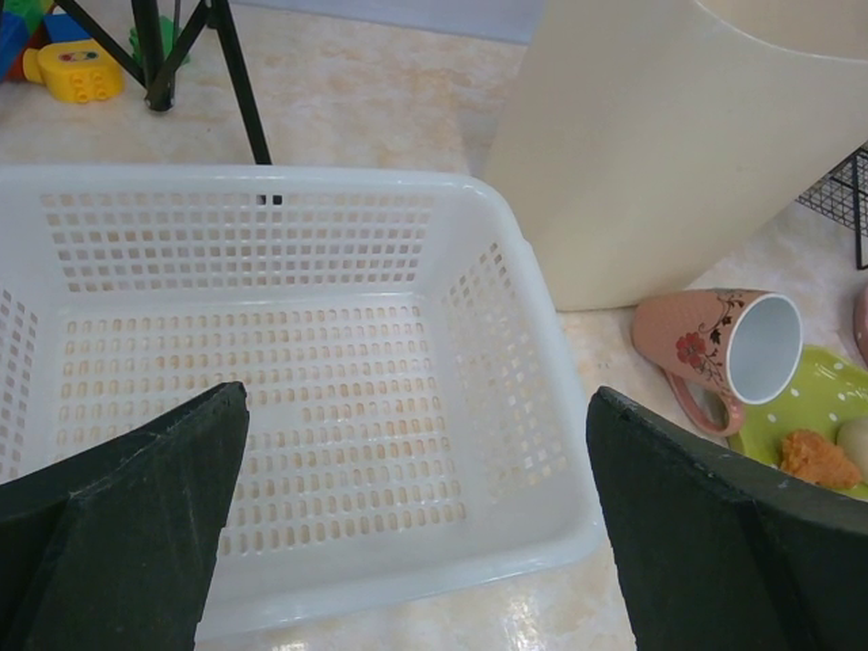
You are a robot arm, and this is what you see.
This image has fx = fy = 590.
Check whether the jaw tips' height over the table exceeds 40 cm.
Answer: Nope.
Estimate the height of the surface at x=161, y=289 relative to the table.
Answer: Its height is 1.7 cm.
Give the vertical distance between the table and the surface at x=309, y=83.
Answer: Its height is 0.0 cm.
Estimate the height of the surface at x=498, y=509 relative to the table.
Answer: It's 1.6 cm up.
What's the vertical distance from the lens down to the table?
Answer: The camera is at 38.9 cm.
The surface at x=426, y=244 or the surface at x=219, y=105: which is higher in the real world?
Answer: It's the surface at x=426, y=244.
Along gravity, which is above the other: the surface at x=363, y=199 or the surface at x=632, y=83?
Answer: The surface at x=632, y=83 is higher.
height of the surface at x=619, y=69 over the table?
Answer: Its height is 21.2 cm.
